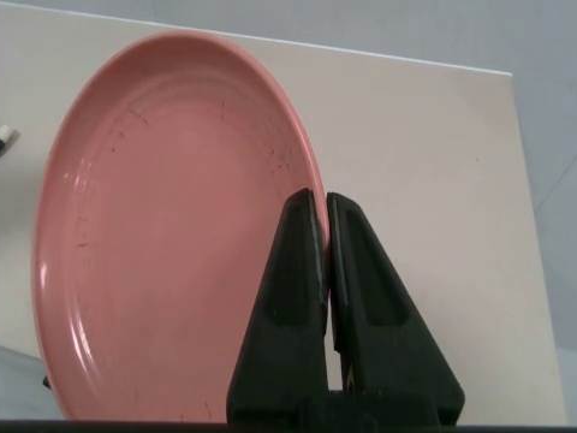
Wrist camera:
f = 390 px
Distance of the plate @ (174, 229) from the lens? As far as I can tell, the plate @ (174, 229) is 0.172 m from the camera.
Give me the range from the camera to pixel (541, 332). Pixel (541, 332) is at a depth of 0.367 m.
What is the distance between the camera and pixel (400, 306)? In this image, the depth of pixel (400, 306) is roughly 0.083 m.
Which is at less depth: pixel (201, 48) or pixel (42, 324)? The nearer to the camera, of pixel (201, 48) and pixel (42, 324), is pixel (201, 48).
